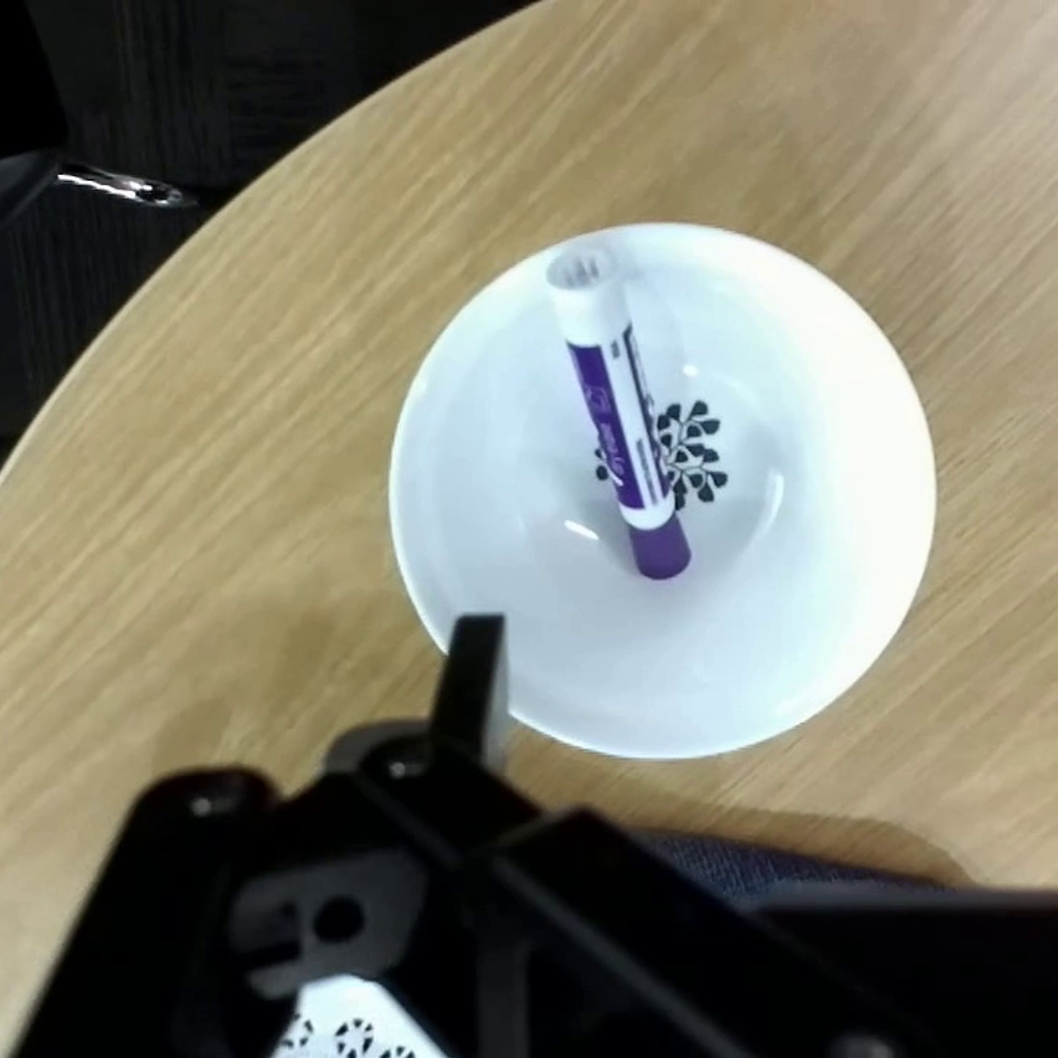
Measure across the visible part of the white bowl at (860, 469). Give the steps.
Actual span ≈ 14.7 cm
Edges: (463, 309), (866, 671)
Span in pixels = sqrt((866 - 463)^2 + (671 - 309)^2) = 542 px
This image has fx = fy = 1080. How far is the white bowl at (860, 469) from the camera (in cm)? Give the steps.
Distance = focal length * actual span / span in pixels = 1080 * 14.7 / 542 = 29.3 cm
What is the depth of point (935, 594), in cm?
36.0
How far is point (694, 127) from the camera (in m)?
0.323
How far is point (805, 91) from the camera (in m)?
0.319
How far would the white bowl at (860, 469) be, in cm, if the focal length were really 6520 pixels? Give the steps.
Distance = focal length * actual span / span in pixels = 6520 * 14.7 / 542 = 176.8 cm
